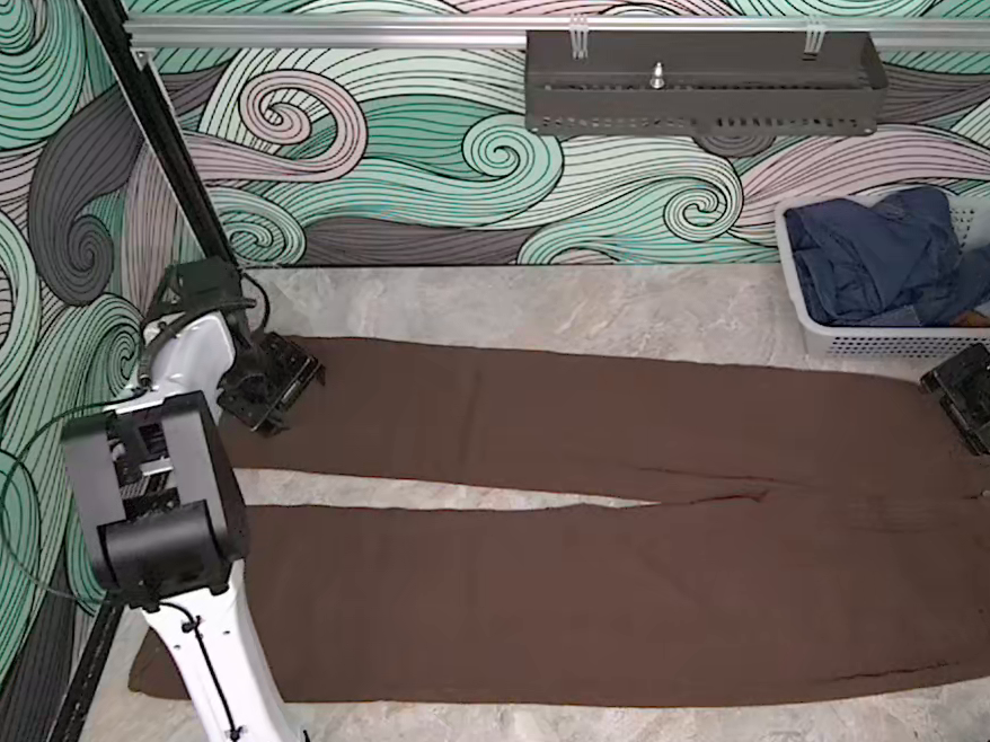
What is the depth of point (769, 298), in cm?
122.0
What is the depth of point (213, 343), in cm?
71.6
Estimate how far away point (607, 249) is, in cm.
129.1
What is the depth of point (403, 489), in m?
1.004
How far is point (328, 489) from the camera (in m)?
1.011
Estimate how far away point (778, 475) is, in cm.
100.7
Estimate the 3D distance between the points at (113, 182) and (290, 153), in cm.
22.7
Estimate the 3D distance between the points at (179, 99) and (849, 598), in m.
1.025
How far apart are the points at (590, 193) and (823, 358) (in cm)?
40.3
